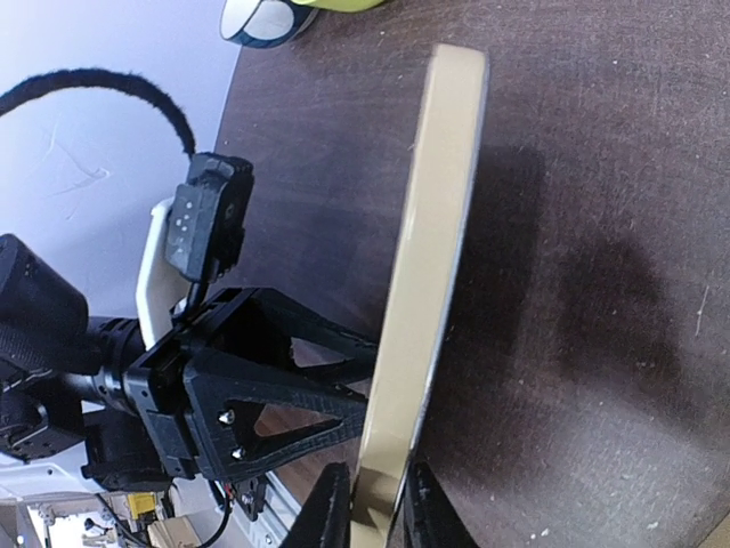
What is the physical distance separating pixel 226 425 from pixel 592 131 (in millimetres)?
195

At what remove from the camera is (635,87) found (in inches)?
4.72

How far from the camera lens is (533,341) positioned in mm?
154

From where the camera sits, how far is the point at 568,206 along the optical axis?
5.69 inches

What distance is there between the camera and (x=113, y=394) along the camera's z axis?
6.60 inches

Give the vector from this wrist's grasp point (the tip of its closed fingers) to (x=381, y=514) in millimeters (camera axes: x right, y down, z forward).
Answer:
(1, 2, -14)

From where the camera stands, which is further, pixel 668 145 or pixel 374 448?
pixel 668 145

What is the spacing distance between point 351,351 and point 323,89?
197 millimetres

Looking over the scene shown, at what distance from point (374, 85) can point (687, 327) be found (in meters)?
0.221

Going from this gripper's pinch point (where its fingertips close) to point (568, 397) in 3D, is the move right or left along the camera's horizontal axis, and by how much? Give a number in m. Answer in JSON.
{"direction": "right", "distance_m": 0.080}

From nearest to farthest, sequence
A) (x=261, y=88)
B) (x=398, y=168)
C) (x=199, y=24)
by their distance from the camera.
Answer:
(x=398, y=168) < (x=261, y=88) < (x=199, y=24)

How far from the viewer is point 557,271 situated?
148 millimetres

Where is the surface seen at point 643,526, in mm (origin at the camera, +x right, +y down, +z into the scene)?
(111, 104, 106)

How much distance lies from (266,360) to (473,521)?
0.468 ft

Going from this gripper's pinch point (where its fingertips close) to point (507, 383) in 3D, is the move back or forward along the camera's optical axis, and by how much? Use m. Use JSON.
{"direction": "forward", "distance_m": 0.069}

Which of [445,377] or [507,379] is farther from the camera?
[445,377]

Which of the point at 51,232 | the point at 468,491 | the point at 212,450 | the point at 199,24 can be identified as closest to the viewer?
the point at 212,450

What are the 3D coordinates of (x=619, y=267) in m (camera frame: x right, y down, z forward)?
(0.096, -0.001, 0.128)

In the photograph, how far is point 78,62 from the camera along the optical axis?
33.2cm

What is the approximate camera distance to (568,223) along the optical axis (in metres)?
0.145

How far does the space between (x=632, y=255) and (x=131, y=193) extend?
20.70 inches

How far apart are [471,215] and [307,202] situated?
139mm

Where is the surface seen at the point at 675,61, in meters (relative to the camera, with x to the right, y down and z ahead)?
(0.123, -0.084, 0.106)

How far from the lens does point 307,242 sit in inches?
10.89

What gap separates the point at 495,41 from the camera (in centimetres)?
16.9

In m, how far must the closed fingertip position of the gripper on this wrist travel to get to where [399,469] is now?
0.019

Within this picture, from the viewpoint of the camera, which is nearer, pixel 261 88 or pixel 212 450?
pixel 212 450
